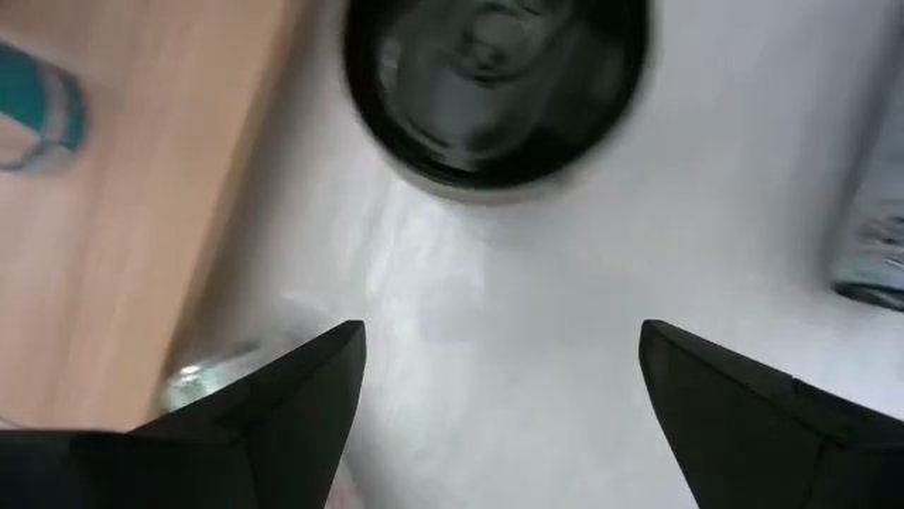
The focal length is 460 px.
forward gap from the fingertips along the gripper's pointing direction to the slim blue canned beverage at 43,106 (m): 0.10
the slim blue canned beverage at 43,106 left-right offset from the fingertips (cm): 18 to the left
